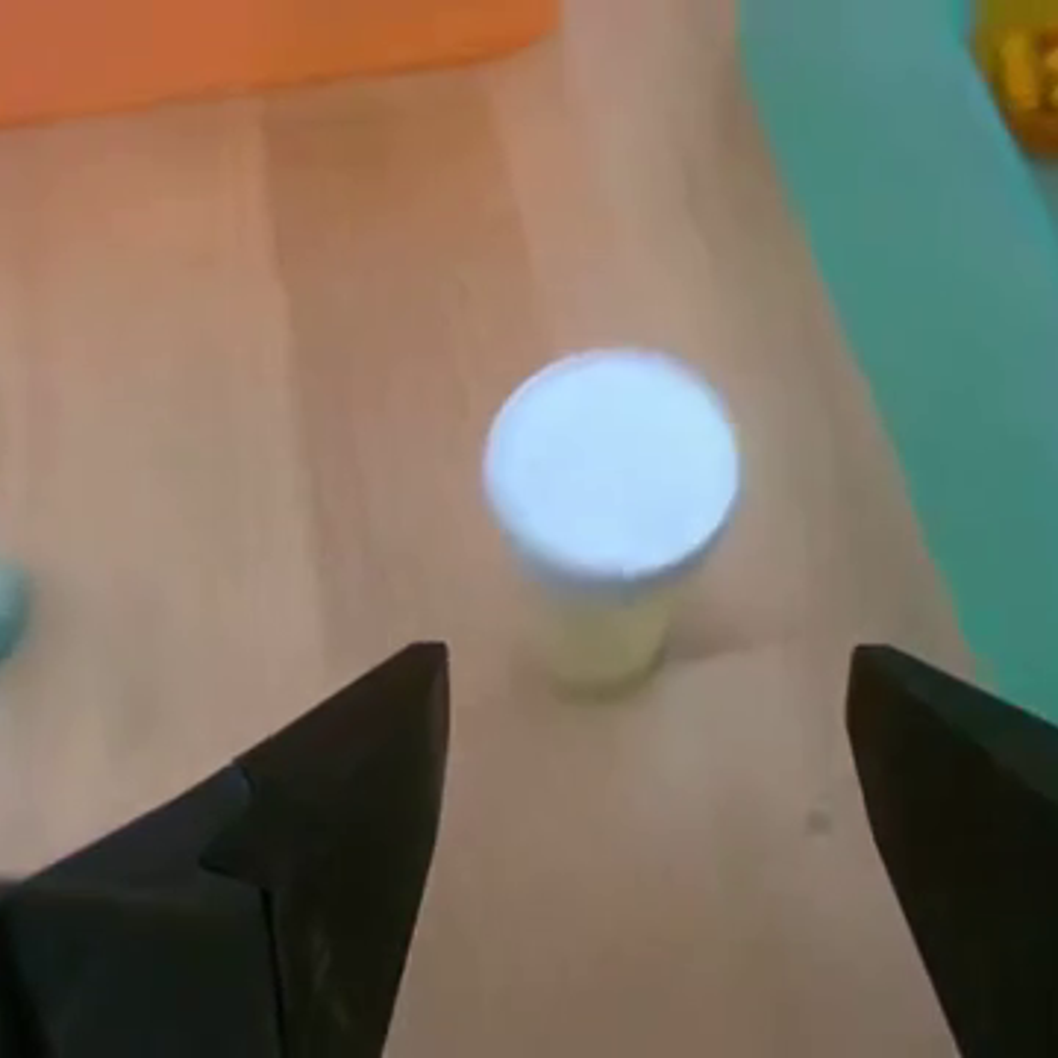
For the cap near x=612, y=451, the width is 2.6 cm.
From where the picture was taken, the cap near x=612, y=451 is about 10.0 cm away.
